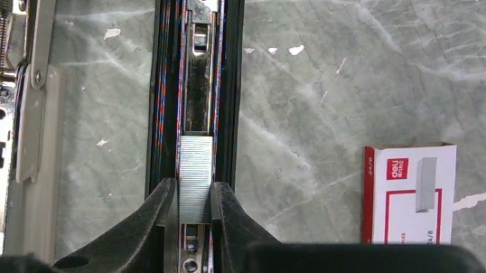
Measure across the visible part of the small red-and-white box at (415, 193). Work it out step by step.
Real size ≈ 4.1 cm
Endpoints: (364, 192), (454, 195)
Apparent size = √((454 − 364)² + (195 − 192)²) = 90 px
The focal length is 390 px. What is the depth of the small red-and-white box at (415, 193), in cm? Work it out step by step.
Distance from the camera = focal length × real size / apparent size = 390 × 4.1 / 90 = 17.8 cm
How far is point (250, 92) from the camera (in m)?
0.18
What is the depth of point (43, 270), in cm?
3.9
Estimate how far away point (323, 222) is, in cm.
19.0
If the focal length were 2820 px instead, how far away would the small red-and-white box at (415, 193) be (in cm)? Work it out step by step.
Distance from the camera = focal length × real size / apparent size = 2820 × 4.1 / 90 = 128.5 cm
